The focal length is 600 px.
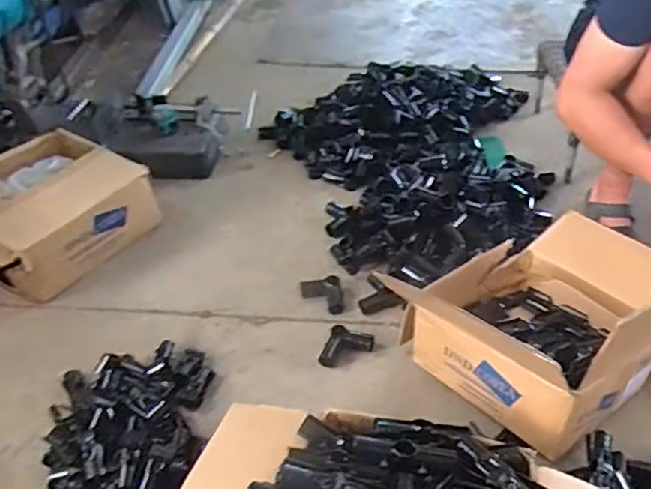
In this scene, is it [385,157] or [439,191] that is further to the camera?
[385,157]

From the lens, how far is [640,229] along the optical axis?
1.275 meters

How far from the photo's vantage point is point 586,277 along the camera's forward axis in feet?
3.687

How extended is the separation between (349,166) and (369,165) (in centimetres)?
5.0

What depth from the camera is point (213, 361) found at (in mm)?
1109

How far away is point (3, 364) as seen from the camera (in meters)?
1.146

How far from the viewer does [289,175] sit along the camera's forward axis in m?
1.576

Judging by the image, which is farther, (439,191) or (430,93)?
(430,93)

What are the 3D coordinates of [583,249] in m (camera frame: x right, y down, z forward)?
(0.514, 0.008, 1.133)

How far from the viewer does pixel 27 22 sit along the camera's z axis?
4.942 ft

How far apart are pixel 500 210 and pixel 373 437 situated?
25.99 inches

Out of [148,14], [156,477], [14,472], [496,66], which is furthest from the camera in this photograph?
[148,14]

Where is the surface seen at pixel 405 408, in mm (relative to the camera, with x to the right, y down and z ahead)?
(142, 289, 1021)

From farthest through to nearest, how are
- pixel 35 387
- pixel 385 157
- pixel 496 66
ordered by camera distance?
1. pixel 496 66
2. pixel 385 157
3. pixel 35 387

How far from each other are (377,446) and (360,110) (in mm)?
1072

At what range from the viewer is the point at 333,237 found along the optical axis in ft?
4.413

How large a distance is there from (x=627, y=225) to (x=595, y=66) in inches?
15.14

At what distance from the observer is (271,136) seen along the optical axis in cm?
171.3

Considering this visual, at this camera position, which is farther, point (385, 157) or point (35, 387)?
point (385, 157)

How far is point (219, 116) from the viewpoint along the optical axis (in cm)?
163.7

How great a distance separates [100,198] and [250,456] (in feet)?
2.399

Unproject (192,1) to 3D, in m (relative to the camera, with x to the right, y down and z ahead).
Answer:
(-0.430, -0.814, 2.296)

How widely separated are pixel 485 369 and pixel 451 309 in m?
0.112
